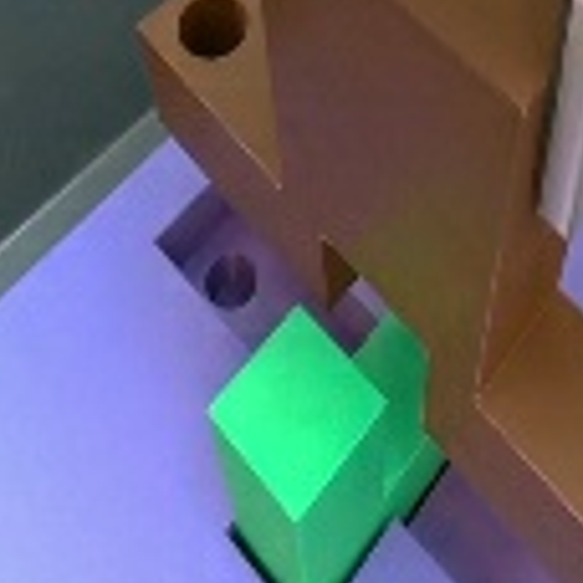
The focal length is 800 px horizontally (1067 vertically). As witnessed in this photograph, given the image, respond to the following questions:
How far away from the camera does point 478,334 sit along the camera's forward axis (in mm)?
152

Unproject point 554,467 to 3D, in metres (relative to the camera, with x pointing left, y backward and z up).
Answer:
(-0.054, -0.160, -0.027)

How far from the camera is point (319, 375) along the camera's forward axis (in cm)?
19.1

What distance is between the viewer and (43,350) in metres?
0.26

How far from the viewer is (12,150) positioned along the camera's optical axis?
340mm

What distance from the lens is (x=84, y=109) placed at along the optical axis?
35.6cm

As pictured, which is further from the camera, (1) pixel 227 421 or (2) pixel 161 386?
(2) pixel 161 386

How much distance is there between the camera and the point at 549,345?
0.17 metres

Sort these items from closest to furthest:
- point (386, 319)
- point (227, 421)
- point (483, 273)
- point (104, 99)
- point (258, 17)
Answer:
point (483, 273) → point (227, 421) → point (258, 17) → point (386, 319) → point (104, 99)

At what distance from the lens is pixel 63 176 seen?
36.0cm

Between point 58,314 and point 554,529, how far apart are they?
166 mm

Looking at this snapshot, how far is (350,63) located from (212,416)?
77 mm

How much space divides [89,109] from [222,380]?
0.15 m

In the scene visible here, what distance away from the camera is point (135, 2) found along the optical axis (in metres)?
0.35

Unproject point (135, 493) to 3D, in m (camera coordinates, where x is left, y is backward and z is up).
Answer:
(0.044, -0.239, -0.043)

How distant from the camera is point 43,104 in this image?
34.3 cm

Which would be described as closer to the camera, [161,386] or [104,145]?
[161,386]

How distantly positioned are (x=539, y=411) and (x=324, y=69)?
2.78 inches

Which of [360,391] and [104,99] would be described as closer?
[360,391]

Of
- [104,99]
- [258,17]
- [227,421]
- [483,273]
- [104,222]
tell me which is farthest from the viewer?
[104,99]

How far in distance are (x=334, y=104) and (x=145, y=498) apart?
0.12 metres

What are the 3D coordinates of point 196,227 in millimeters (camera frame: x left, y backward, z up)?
(33, -291, 17)

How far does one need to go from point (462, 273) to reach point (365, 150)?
1.01 inches
